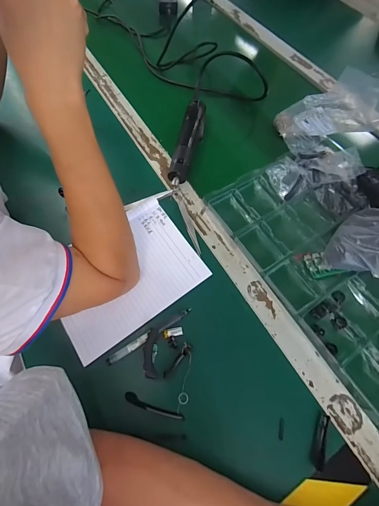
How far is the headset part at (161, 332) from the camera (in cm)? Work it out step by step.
Opposite edges: (184, 309), (151, 379)
Actual span across the view: about 10.1 cm
Apparent span = sqrt((184 - 151)^2 + (379 - 309)^2) = 77 px
Focal length: about 280 px
Distance from the camera = focal length * actual span / apparent span = 280 * 10.1 / 77 = 36.7 cm
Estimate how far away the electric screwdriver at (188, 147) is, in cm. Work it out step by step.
Opposite edges: (200, 100), (175, 186)
Actual span across the view: about 16.7 cm
Apparent span = sqrt((200 - 175)^2 + (186 - 100)^2) = 90 px
Distance from the camera = focal length * actual span / apparent span = 280 * 16.7 / 90 = 52.0 cm
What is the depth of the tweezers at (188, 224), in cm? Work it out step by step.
Opposite edges: (175, 191), (201, 254)
Actual span across the view: about 10.9 cm
Apparent span = sqrt((201 - 175)^2 + (254 - 191)^2) = 68 px
Distance from the camera = focal length * actual span / apparent span = 280 * 10.9 / 68 = 44.9 cm
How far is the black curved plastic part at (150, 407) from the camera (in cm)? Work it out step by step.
Opposite edges: (124, 395), (183, 420)
Actual span across the view: about 7.6 cm
Apparent span = sqrt((183 - 124)^2 + (420 - 395)^2) = 64 px
Distance from the camera = focal length * actual span / apparent span = 280 * 7.6 / 64 = 33.2 cm
